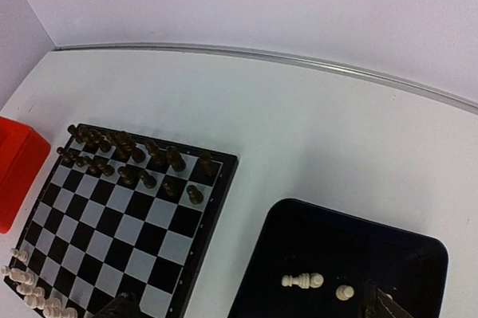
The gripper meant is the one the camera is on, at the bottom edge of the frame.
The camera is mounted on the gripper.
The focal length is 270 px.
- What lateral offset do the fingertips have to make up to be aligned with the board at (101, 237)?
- 176 millimetres to the left
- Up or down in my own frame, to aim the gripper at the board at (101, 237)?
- down
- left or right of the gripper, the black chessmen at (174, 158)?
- left
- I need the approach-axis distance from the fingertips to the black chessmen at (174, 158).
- 219 millimetres
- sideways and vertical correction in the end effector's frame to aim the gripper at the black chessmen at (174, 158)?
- 82 millimetres to the left, then 34 millimetres down
